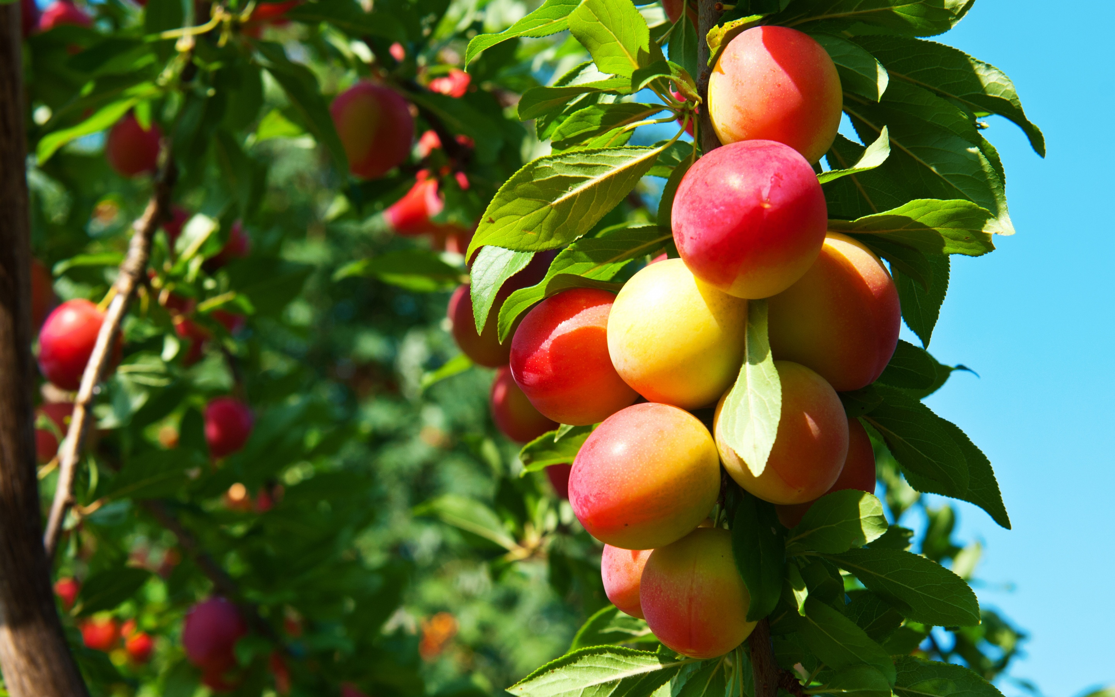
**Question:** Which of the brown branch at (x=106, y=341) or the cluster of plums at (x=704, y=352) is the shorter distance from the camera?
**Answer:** The cluster of plums

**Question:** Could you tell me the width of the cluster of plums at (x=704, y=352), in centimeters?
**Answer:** Approx. 10.3 cm

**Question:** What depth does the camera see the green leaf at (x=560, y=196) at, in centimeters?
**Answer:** Approx. 28.7 cm

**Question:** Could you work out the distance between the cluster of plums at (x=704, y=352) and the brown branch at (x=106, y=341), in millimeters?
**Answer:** Approx. 333 mm

